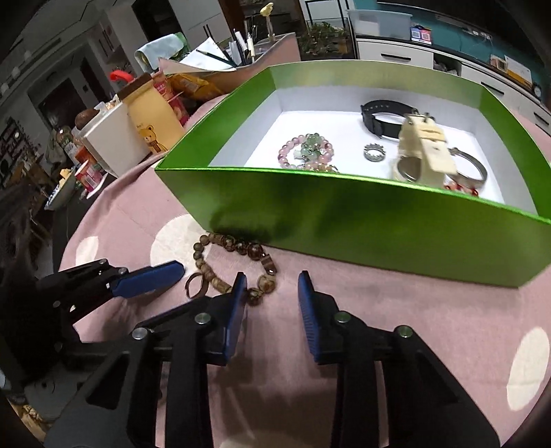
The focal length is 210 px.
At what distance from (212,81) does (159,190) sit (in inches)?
9.71

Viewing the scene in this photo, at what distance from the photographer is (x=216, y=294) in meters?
0.139

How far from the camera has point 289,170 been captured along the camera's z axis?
8.1 centimetres

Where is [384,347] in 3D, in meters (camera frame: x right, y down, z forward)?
(0.043, 0.047, 0.062)

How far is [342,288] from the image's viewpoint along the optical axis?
0.120 m

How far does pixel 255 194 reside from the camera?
0.101 meters

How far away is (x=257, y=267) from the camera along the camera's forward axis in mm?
144

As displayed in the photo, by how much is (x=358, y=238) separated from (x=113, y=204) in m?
0.337

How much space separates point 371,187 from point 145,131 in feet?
1.094

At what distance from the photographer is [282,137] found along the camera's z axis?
0.744 ft

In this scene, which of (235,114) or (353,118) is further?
(353,118)

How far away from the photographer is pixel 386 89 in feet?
0.593

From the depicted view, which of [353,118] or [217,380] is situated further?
[353,118]

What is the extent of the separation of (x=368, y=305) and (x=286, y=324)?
0.166 ft

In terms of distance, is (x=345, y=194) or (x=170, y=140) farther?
(x=170, y=140)

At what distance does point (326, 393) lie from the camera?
0.085 m

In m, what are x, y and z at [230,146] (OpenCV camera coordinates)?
(-0.039, -0.072, 0.187)
